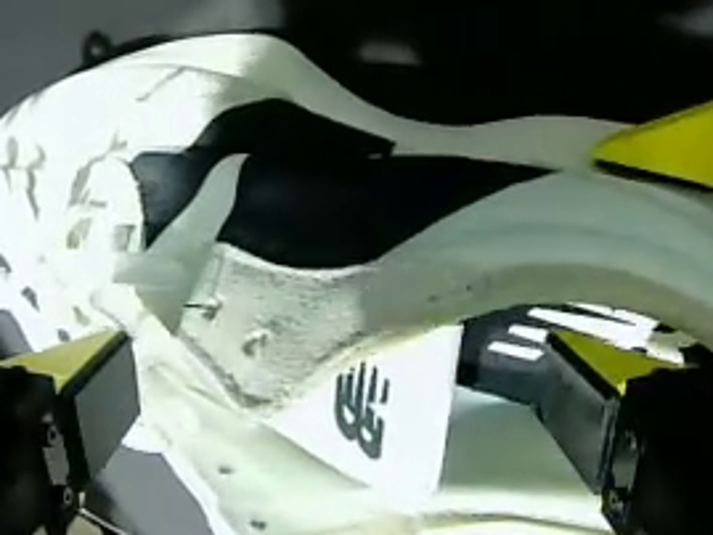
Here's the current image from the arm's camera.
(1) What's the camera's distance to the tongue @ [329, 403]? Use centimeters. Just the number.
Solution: 10.9
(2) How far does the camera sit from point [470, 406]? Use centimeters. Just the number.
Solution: 16.3
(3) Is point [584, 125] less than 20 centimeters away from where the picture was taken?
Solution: yes
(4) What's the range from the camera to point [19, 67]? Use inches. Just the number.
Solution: 8.8
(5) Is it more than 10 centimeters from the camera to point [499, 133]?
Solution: yes
